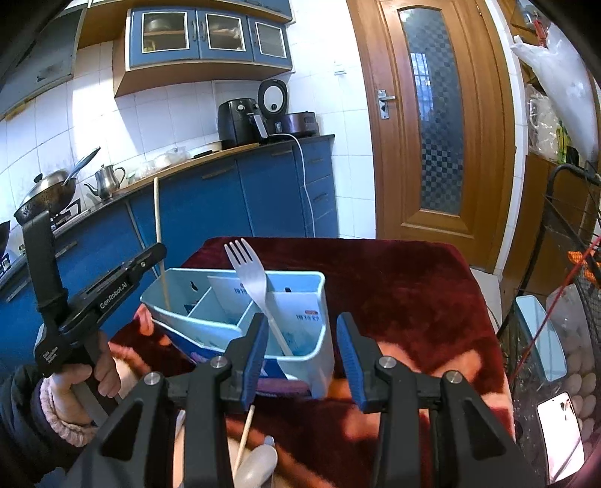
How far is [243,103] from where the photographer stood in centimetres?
97.5

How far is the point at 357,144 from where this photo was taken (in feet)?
4.208

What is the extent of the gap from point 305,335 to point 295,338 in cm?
1.4

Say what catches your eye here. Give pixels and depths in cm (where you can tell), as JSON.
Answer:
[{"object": "red cloth", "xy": [413, 300], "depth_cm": 28.8}, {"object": "fork", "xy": [246, 270], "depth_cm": 19.7}, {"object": "blue holder", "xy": [319, 338]}]

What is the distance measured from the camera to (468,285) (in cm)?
28.0

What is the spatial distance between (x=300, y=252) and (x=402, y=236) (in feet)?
3.775

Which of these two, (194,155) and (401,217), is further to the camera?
(401,217)

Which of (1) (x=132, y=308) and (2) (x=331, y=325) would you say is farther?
(1) (x=132, y=308)

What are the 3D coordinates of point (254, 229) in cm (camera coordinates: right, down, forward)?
(-21.4, -14.1, 102.9)

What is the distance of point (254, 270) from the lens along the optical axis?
196 millimetres

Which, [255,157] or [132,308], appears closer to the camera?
[132,308]

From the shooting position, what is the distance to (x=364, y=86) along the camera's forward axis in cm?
103.1

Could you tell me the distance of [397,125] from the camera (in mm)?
1043

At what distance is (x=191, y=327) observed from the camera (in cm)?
16.6

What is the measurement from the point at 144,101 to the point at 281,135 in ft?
2.685

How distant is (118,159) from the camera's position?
79.7 centimetres

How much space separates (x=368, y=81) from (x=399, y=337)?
4.471 ft

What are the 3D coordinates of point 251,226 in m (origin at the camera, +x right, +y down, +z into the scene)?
(-0.223, -0.151, 1.011)
